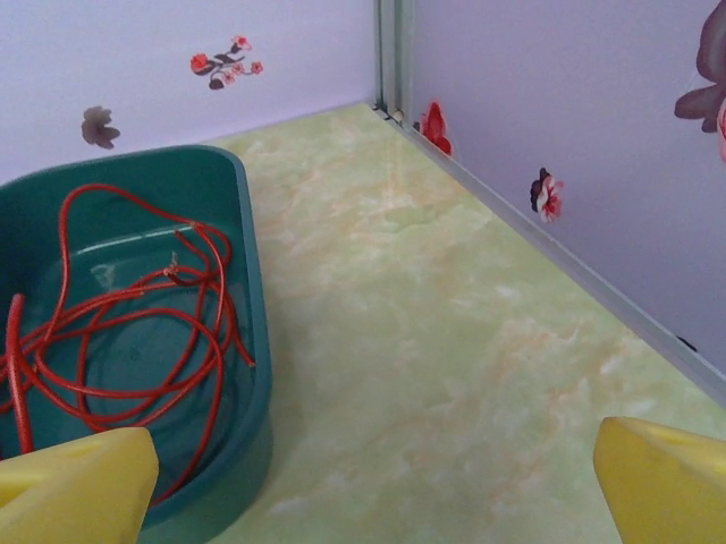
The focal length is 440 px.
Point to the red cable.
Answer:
(110, 323)

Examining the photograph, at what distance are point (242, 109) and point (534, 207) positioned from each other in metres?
0.320

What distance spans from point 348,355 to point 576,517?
0.131 m

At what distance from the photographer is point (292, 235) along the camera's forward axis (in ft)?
1.075

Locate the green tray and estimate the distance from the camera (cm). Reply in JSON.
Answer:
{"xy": [255, 340], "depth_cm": 17.5}

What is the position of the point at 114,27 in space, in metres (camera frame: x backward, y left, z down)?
(-0.387, 0.223, -0.217)

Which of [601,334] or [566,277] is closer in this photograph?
[601,334]

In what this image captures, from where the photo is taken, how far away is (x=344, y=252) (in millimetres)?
311

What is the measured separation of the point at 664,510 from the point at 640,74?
28.0 cm

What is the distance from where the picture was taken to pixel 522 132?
377mm

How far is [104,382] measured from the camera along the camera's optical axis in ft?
0.785

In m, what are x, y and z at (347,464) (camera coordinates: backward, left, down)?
(-0.204, 0.009, 0.089)

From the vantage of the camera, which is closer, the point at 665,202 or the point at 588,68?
the point at 665,202

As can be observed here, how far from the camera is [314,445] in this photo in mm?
212

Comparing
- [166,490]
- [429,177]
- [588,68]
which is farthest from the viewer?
[429,177]

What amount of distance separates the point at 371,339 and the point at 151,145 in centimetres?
35.0

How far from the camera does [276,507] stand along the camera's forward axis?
0.631 feet

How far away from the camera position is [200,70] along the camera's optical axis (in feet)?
1.433

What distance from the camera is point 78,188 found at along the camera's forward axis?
267 mm
